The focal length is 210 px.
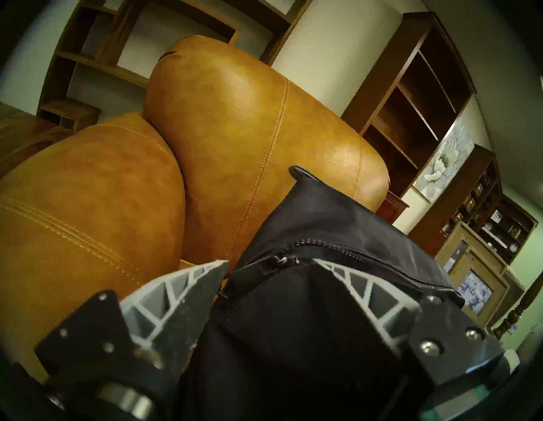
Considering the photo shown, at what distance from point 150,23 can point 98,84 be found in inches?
19.54

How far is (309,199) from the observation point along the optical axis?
17.2cm

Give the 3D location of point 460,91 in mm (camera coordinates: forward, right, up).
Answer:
(1549, 1832, 1124)

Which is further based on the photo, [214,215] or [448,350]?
[214,215]

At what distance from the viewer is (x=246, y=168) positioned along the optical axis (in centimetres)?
43.1

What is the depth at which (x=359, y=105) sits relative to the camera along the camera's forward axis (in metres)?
1.482

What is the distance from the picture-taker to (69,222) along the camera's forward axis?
14.1cm

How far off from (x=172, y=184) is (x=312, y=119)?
0.371m

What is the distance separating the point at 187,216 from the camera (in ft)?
1.377

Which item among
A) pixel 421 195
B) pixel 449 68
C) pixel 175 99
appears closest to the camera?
pixel 175 99

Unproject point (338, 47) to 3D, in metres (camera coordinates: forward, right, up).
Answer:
(1.326, 0.491, 1.165)

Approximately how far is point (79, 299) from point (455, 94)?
270.2cm

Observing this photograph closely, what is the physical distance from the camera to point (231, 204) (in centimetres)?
43.0

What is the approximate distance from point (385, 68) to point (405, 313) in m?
1.855

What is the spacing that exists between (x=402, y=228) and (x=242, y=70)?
3.151m

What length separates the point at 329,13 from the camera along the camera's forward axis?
118.0cm

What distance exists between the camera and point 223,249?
442mm

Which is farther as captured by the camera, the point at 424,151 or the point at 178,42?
the point at 424,151

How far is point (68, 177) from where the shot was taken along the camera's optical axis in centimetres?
17.4

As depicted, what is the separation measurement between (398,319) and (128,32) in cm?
162.9

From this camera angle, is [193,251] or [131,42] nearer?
[193,251]

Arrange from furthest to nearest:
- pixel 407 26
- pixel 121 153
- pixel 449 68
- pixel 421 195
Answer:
pixel 421 195, pixel 449 68, pixel 407 26, pixel 121 153

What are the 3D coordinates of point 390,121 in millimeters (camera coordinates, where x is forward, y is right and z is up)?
(1762, 1105, 798)
